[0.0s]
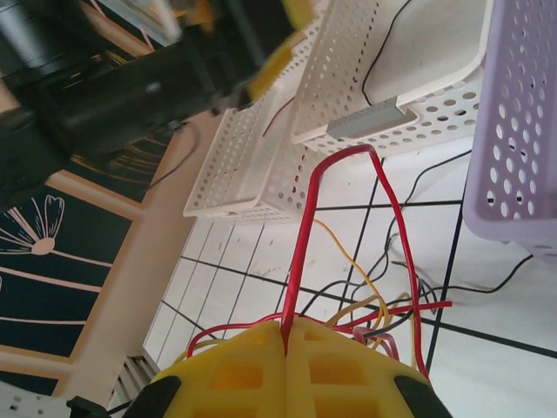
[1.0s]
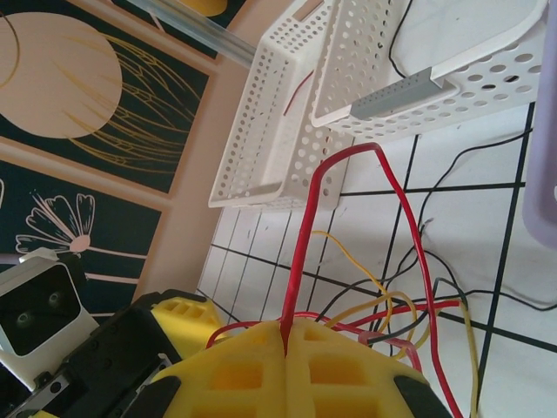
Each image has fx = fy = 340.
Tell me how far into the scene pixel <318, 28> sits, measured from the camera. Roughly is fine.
Approximately 22 in
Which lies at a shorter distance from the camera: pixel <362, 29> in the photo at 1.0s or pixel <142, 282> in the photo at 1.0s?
Pixel <362, 29> in the photo at 1.0s
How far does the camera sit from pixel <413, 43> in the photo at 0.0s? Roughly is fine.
Approximately 16 in
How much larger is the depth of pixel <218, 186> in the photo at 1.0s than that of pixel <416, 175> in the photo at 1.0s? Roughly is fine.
Approximately 11 in
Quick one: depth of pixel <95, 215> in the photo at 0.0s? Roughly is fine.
Approximately 29 in
